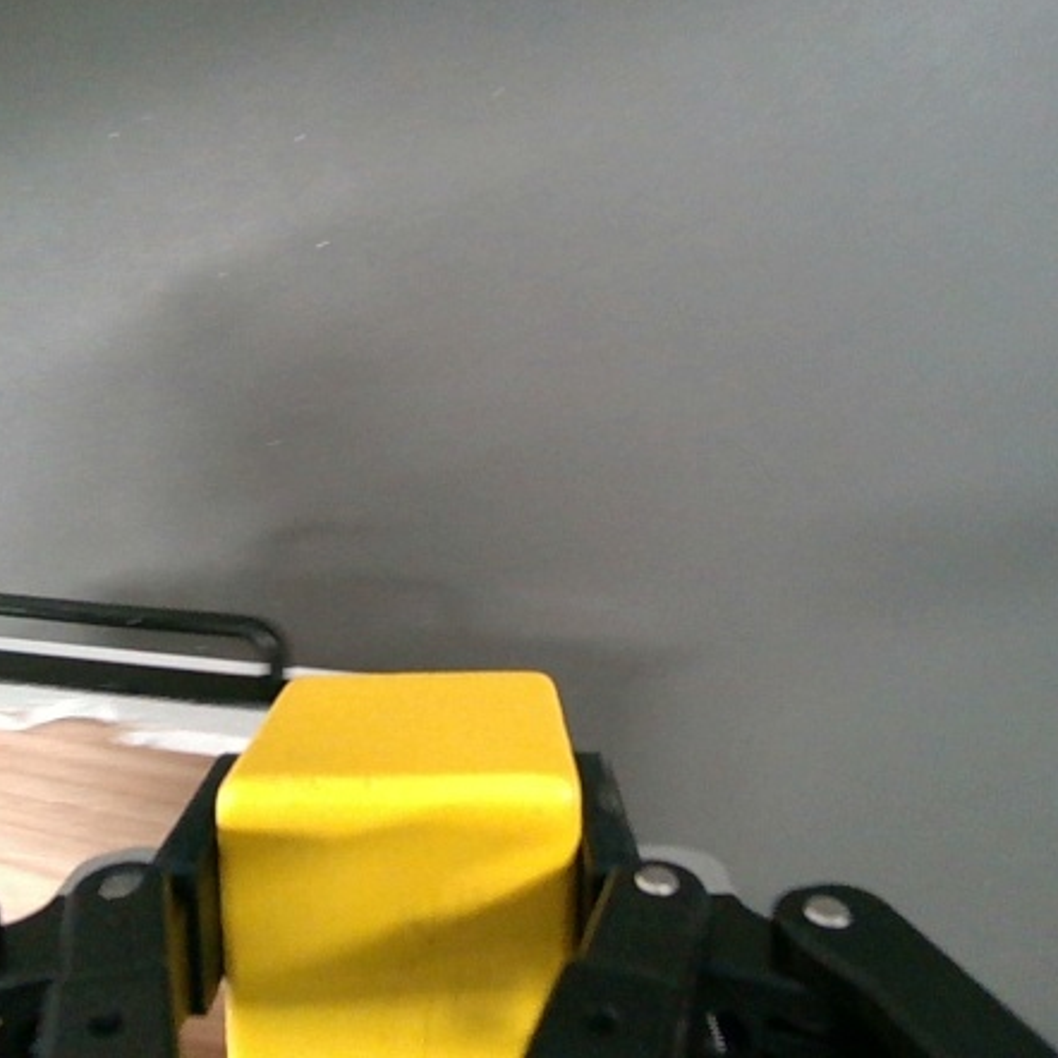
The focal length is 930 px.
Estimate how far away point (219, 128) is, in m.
0.49
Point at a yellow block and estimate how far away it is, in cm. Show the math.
Location: (396, 807)
Opposite edges: (221, 865), (573, 865)
Size in pixels = 573 - 221 = 352 px
True size ≈ 5.0 cm
Distance = focal length · true size / size in pixels = 930 · 5.0 / 352 = 13.2 cm
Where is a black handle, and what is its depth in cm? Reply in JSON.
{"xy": [247, 628], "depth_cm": 39.5}
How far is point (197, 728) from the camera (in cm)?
37.0
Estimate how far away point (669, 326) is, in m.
0.48
